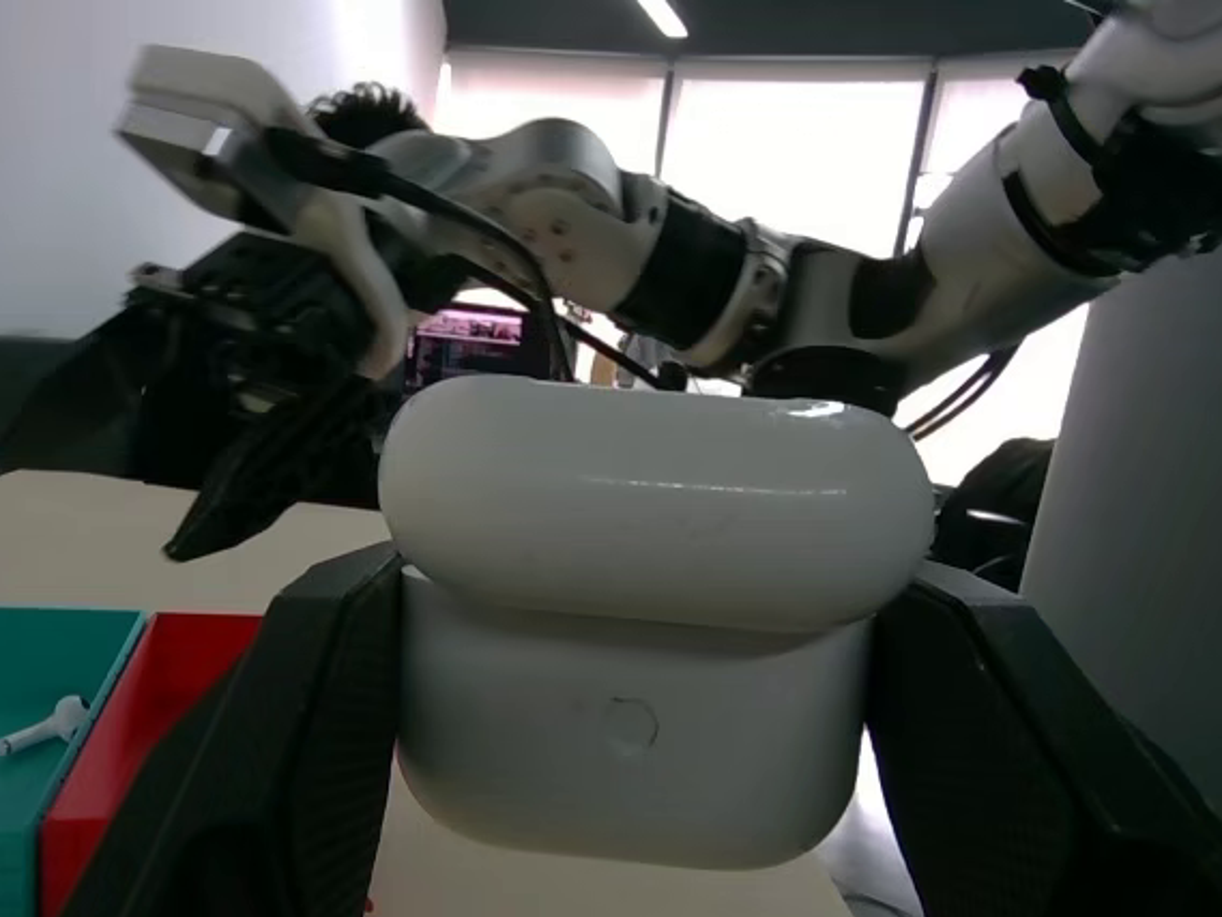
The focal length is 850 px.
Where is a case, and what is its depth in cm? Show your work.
Location: (645, 632)
Edges: (626, 860), (664, 395)
Span in the image = √((664 − 626)² + (860 − 395)²) = 467 px
Physical span ≈ 4.9 cm
Distance = focal length × physical span / span in the image = 850 × 4.9 / 467 = 8.9 cm
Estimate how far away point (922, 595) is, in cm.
8.3
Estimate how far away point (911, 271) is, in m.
0.342
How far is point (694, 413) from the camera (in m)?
0.079
